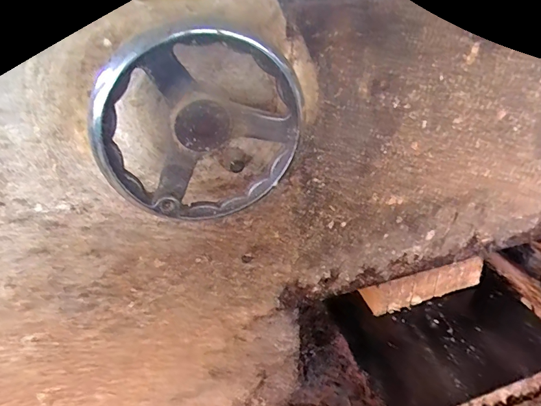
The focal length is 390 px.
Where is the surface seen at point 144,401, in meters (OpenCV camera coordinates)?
(-0.174, 0.274, 0.541)

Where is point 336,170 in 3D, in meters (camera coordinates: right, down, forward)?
(0.073, -0.035, 0.431)

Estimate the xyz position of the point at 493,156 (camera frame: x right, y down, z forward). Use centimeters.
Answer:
(27.9, -5.8, 49.0)

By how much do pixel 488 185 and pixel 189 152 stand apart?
399mm

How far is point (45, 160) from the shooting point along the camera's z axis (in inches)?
13.44

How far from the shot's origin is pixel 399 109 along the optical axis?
412 millimetres

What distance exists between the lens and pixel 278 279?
0.497 m

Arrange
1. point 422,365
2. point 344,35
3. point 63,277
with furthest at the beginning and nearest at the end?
point 422,365, point 63,277, point 344,35

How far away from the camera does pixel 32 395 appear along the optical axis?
468 mm

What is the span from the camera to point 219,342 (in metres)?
0.522

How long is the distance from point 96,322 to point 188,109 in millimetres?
281

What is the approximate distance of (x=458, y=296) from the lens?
2.138 feet

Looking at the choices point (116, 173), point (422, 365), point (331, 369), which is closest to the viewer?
point (116, 173)

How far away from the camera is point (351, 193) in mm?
456

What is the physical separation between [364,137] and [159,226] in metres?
0.238

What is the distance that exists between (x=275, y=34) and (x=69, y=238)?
0.887 ft

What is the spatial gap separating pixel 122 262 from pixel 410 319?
0.437 meters

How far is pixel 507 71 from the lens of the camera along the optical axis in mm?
425

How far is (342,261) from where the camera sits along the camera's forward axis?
1.679 ft

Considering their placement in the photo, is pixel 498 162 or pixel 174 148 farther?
pixel 498 162

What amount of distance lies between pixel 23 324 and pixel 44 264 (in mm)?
83

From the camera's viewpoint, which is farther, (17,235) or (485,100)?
(485,100)

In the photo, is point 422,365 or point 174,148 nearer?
point 174,148
